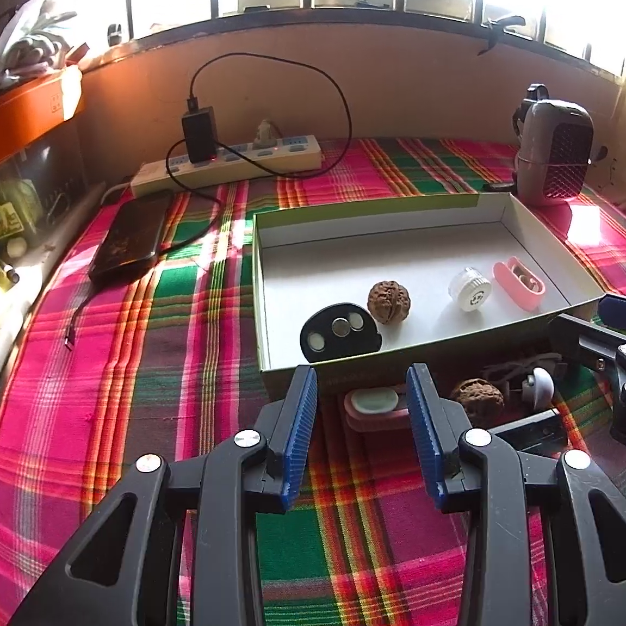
Question: Give your best guess for how wide the brown wrinkled walnut at x=388, y=303 is.
Answer: Approx. 1.1 inches.

Question: Judging from the image, how far is the dark phone at x=129, y=251 from the pink clip at x=515, y=278?
Answer: Approx. 13.1 inches.

Question: Which has the lower depth value, the dark phone at x=129, y=251 or the brown wrinkled walnut at x=388, y=303?
Answer: The brown wrinkled walnut.

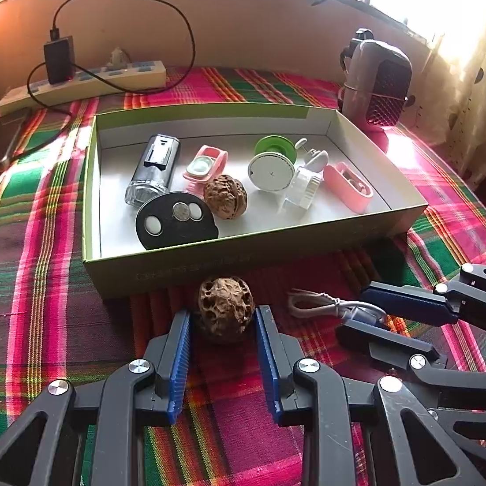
Question: Give your best guess for how wide the walnut at x=225, y=302 is.
Answer: Approx. 0.9 inches.

Question: Judging from the image, how far is the pink clip at x=345, y=184 from the shallow green-sided box at x=274, y=232?
Answer: Approx. 4.3 inches.

Question: Which has the lower depth value, the pink clip at x=345, y=184 or the shallow green-sided box?
Answer: The shallow green-sided box.

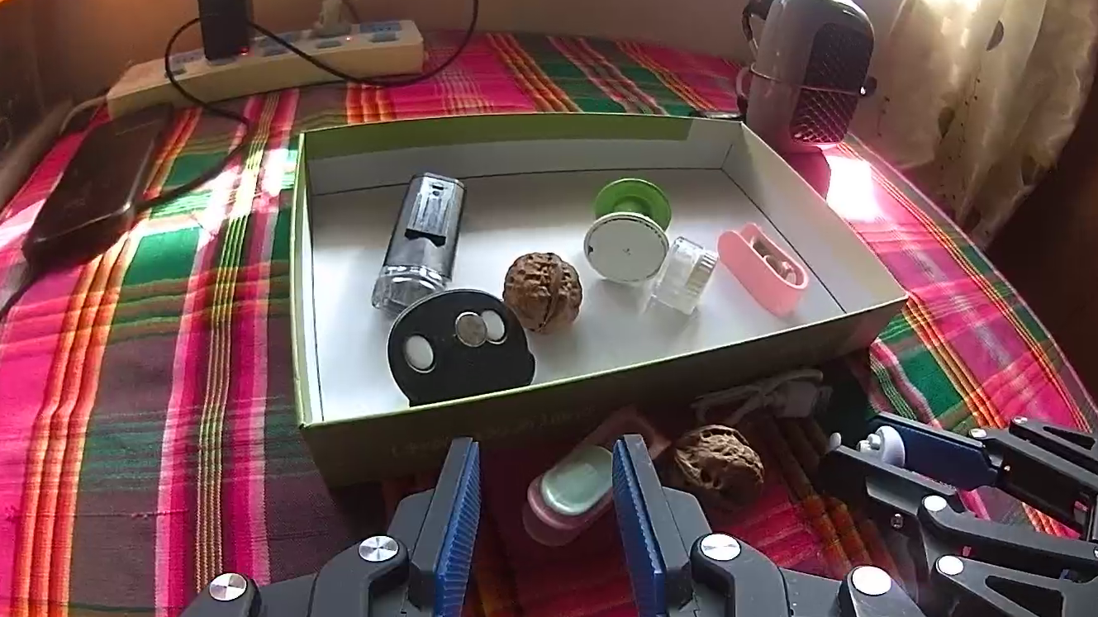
Question: Judging from the image, how far is the walnut at x=543, y=287 from the green-capped spool at x=629, y=193?
Answer: Approx. 2.7 inches.

Question: Which has the lower depth value, the walnut at x=543, y=287 or the green-capped spool?
Answer: The walnut.

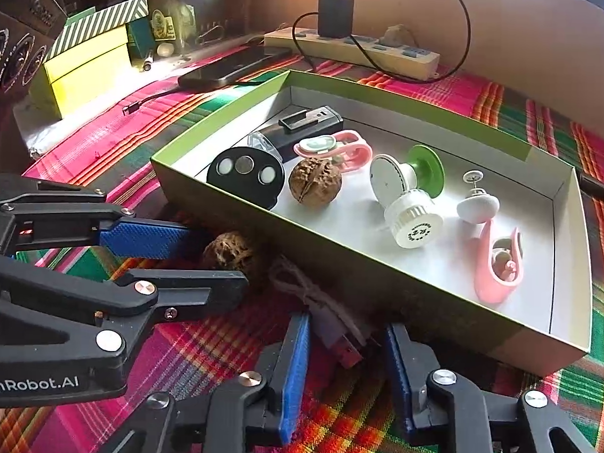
Question: Judging from the image, how far is the walnut at x=315, y=181 from the white cap at x=415, y=221?
Answer: Approx. 2.2 inches.

